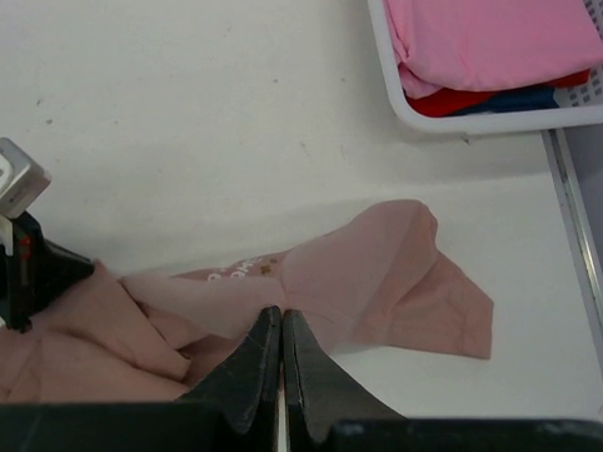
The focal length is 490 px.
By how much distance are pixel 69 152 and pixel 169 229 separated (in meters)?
0.139

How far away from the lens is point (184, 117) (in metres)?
0.537

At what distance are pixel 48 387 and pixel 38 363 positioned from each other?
2.5cm

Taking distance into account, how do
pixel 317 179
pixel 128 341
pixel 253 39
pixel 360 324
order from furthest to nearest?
pixel 253 39 > pixel 317 179 > pixel 360 324 > pixel 128 341

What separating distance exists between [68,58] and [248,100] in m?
0.207

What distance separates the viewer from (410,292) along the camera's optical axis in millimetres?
476

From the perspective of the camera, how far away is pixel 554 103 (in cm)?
54.4

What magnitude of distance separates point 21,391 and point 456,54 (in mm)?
524

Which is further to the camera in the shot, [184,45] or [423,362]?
[184,45]

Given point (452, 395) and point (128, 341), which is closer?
point (128, 341)

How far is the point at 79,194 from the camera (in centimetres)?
50.6

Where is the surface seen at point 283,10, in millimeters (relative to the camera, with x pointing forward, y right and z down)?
(582, -21, -247)

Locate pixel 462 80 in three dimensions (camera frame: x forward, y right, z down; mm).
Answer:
(502, 159, -143)

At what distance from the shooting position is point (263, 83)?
1.818ft

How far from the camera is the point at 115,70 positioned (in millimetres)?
548

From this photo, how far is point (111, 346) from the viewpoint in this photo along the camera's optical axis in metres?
0.423

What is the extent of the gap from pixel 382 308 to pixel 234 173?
0.207m

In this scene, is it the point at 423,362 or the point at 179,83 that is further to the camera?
the point at 179,83

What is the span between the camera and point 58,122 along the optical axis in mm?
527

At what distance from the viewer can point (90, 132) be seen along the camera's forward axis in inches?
20.70

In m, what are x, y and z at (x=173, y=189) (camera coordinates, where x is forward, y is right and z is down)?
(0.513, -0.134, -0.037)

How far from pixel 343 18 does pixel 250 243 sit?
0.287 meters

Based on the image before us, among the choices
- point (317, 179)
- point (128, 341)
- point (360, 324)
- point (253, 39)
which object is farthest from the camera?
point (253, 39)
